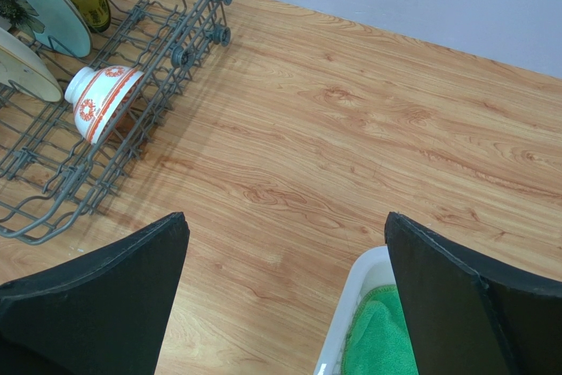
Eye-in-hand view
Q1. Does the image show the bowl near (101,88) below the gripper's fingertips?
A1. No.

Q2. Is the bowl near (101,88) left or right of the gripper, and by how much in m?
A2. That's 0.213 metres to the left.

